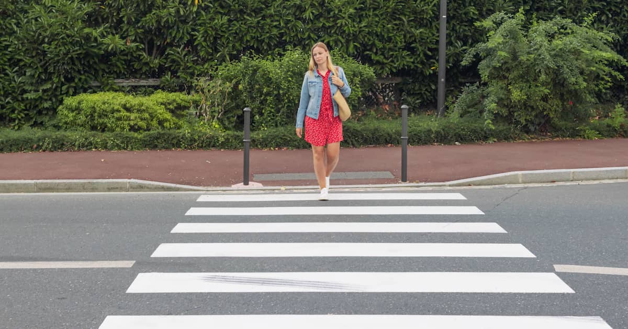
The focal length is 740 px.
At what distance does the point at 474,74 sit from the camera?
16.8 m

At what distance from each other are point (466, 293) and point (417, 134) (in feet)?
27.5

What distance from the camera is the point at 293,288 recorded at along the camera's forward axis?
218 inches

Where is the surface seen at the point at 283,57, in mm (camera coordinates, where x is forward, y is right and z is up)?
(14391, -583, 2064)

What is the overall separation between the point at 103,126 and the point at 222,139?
2411 mm

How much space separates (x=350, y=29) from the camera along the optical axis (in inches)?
602

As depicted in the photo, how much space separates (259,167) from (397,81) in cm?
592

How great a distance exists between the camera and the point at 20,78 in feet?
48.8

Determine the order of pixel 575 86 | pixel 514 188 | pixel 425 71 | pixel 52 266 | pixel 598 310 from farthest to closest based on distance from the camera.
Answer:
pixel 425 71 → pixel 575 86 → pixel 514 188 → pixel 52 266 → pixel 598 310

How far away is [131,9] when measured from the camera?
1515cm

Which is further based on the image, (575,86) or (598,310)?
(575,86)

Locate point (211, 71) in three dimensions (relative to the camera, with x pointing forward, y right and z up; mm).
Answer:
(15164, -2090, 1897)

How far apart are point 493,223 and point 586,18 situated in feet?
26.7

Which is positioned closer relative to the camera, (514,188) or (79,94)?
(514,188)

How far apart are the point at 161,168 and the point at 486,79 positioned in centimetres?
663

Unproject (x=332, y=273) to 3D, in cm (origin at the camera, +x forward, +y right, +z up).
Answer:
(591, 14, -86)

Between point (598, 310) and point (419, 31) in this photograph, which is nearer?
point (598, 310)

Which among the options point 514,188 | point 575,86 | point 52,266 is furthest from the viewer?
point 575,86

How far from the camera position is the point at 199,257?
21.2 feet

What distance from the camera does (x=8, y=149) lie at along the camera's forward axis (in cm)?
1302

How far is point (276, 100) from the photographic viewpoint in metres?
14.2

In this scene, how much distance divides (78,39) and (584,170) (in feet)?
31.9

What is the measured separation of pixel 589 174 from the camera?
10.7 meters
